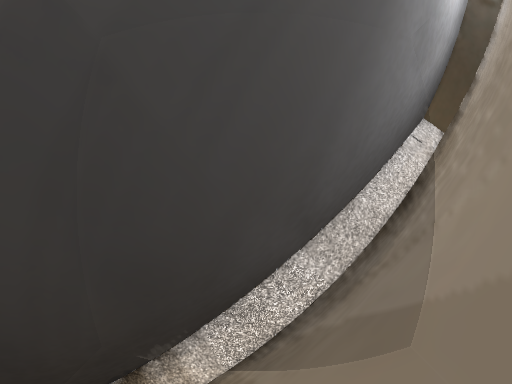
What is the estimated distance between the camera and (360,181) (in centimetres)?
107.3

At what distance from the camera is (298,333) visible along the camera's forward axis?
15.05 inches

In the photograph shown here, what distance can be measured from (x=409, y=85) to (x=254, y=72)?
2.616ft

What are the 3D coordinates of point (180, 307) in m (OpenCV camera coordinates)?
(-0.212, 0.324, 0.562)

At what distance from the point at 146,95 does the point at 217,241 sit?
12.93 inches

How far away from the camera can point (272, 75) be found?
0.830 feet

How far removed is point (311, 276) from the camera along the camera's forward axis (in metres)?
1.020

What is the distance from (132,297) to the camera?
36.3 centimetres

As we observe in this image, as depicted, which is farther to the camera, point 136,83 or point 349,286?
point 349,286

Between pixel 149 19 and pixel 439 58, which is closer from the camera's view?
pixel 149 19

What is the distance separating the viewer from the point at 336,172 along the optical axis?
68.0cm

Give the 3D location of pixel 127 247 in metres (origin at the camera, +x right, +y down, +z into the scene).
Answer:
(-0.178, 0.077, 0.275)

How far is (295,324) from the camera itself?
2.071ft

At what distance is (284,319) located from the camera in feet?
3.015

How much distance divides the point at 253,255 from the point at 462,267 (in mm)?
619

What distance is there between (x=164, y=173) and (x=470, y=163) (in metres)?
0.336

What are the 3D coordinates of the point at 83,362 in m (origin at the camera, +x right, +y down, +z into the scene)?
(-0.501, 0.496, 0.394)

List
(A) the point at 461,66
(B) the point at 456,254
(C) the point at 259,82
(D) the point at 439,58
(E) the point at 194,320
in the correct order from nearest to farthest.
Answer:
(B) the point at 456,254 → (C) the point at 259,82 → (E) the point at 194,320 → (D) the point at 439,58 → (A) the point at 461,66

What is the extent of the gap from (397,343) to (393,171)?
1516 mm

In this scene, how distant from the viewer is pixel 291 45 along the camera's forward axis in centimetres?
23.6

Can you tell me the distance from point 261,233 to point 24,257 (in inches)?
19.97

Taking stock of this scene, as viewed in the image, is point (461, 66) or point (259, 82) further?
point (461, 66)

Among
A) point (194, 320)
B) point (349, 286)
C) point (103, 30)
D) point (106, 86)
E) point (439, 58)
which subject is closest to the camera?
point (103, 30)
